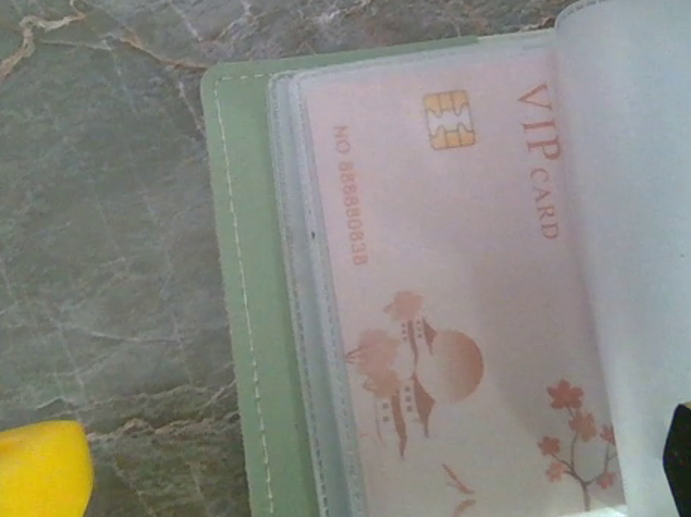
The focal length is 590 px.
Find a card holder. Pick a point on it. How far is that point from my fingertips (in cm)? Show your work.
Where the fingertips would meet: pixel (375, 435), depth ≈ 9.4 cm
Card holder: pixel (462, 440), depth ≈ 10.6 cm
Forward = object depth − fingertip depth = 10.6 − 9.4 = 1.2 cm
Right of the fingertips ≈ 1.6 cm
Down from the fingertips ≈ 0.5 cm
Straight-line distance = √(forward² + right² + down²) = √(1.2² + 1.6² + 0.5²) = 2.1 cm
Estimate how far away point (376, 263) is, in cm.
11.1
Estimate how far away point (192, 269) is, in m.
0.121
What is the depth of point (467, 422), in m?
0.106
